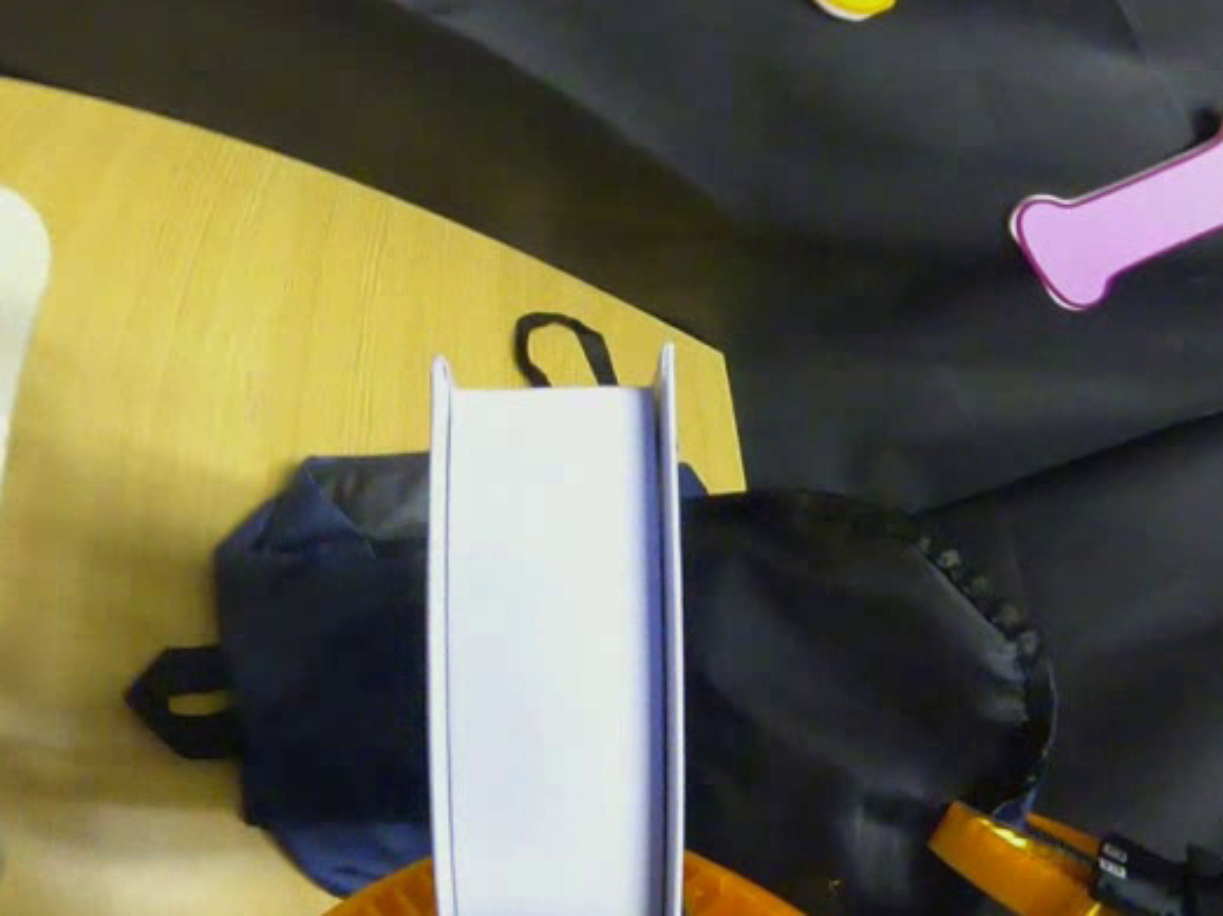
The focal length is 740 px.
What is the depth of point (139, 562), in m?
0.33
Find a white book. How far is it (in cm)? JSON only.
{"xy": [555, 654], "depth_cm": 11.4}
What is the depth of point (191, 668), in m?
0.33
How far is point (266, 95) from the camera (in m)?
0.36
